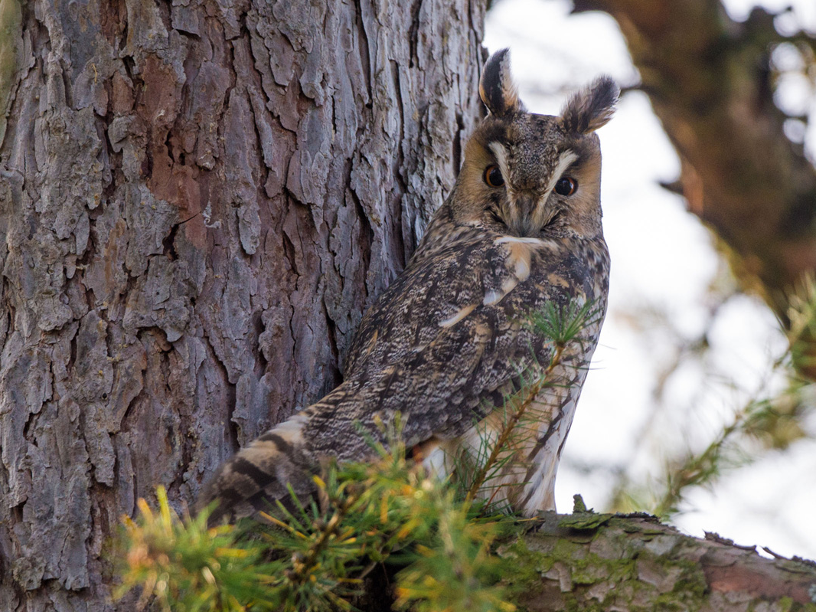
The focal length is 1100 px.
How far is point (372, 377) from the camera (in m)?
0.619
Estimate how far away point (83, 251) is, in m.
0.611
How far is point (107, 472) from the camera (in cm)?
59.3
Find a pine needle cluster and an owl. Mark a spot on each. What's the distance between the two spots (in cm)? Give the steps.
Pine needle cluster: pixel (762, 405), depth ≈ 67.6 cm
Owl: pixel (468, 318), depth ≈ 65.0 cm
Gap across the image ≈ 18.8 cm
Depth gap = 67.6 - 65.0 = 2.6 cm
Total distance = sqrt(gap across the image^2 + depth gap^2) = sqrt(18.8^2 + 2.6^2) = 19.0 cm
